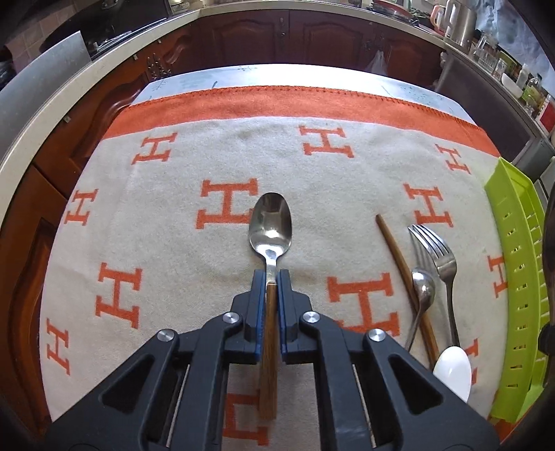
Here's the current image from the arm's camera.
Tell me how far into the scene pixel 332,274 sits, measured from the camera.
12.8 cm
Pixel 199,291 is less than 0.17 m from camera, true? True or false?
true
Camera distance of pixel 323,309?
11.7 cm
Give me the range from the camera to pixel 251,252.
13.6 cm
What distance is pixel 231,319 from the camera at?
7.8 cm
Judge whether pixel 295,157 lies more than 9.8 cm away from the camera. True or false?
true
